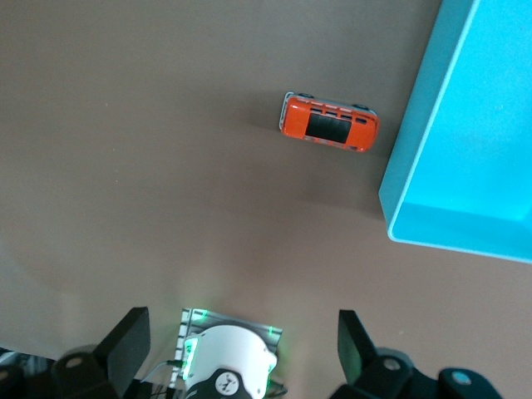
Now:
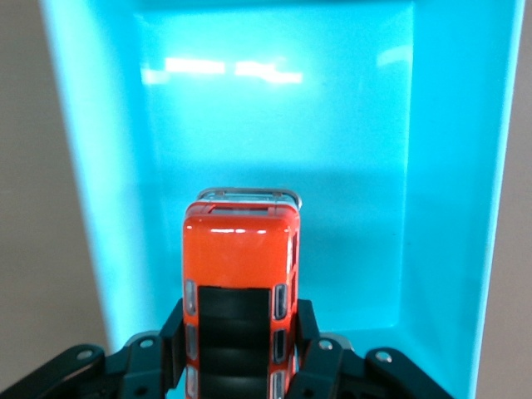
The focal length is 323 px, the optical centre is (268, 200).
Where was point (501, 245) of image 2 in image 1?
out of view
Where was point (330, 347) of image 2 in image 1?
on the gripper
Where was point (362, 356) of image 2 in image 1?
on the gripper
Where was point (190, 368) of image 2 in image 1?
moved
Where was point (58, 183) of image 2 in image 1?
[341, 65]
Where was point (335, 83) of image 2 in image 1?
out of view
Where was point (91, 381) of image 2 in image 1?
on the gripper
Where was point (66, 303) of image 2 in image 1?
[311, 152]
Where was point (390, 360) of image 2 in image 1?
on the gripper
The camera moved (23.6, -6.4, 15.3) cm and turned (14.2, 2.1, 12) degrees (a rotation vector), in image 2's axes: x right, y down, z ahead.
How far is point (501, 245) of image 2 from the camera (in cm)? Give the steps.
Same point in image 1: out of view, so can't triangulate
Estimated depth ≈ 30.9 cm
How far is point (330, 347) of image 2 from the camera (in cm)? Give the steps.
Same point in image 1: it moves with the camera, so can't triangulate
Estimated depth ≈ 11.3 cm
